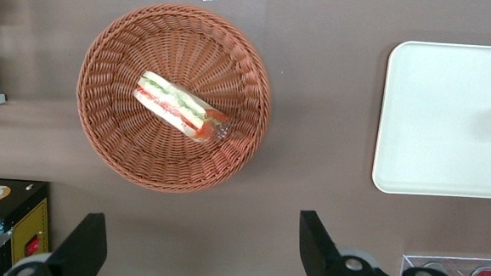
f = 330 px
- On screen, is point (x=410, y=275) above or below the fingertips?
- below
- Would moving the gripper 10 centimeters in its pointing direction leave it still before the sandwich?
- yes
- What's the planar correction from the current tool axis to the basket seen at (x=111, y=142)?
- left: 17.0 centimeters, down: 8.4 centimeters
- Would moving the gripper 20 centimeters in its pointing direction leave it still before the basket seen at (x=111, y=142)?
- yes
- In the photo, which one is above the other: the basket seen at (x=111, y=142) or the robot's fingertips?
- the basket seen at (x=111, y=142)
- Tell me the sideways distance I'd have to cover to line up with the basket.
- left: 17.0 centimeters
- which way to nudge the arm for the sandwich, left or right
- left
